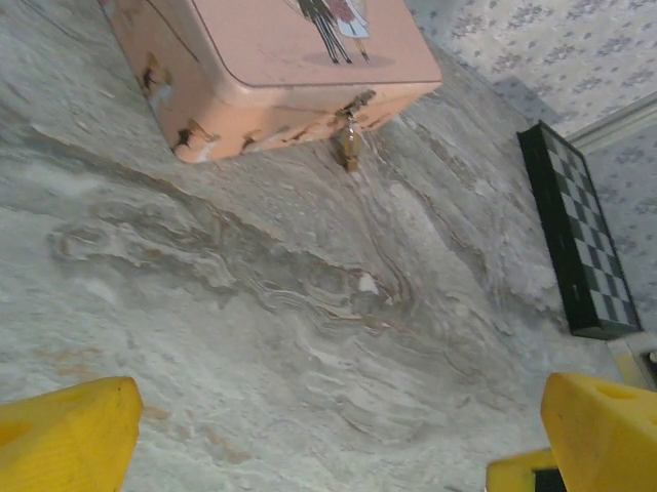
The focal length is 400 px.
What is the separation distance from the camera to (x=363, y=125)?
387mm

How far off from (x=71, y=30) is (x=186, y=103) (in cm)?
9.4

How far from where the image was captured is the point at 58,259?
205 millimetres

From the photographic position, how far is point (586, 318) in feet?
1.82

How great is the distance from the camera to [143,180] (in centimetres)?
24.8

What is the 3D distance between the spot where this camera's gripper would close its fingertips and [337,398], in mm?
206

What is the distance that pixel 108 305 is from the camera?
21.3 centimetres

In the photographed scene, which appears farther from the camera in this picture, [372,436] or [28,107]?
[372,436]

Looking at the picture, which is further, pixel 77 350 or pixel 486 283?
pixel 486 283

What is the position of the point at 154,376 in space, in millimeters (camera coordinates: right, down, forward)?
(-97, 70, 216)

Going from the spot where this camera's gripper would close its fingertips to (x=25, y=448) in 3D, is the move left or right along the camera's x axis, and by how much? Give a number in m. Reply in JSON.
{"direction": "left", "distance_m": 0.049}

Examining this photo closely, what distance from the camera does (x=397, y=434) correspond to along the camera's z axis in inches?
12.19

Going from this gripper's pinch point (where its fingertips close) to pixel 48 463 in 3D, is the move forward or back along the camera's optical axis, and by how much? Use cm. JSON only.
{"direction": "back", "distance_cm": 2.7}

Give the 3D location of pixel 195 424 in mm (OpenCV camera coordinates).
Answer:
(-76, 99, 221)

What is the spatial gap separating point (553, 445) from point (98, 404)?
0.10 metres

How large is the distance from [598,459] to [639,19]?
80.2 cm

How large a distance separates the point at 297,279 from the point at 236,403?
0.314 feet

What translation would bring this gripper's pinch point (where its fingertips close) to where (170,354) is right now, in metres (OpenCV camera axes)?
(-0.093, 0.026, 0.132)

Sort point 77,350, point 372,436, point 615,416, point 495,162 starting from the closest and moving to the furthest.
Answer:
1. point 615,416
2. point 77,350
3. point 372,436
4. point 495,162

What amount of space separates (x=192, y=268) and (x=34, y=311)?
8.3 centimetres

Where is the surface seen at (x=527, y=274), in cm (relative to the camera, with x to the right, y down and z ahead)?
(26.2, 3.7, 54.3)

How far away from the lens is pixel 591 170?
2.813 feet

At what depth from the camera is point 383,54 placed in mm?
315

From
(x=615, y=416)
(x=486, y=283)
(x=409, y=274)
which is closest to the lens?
(x=615, y=416)

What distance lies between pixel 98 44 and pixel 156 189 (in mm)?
104

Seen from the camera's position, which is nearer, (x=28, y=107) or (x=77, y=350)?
(x=77, y=350)

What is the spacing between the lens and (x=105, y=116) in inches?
9.68
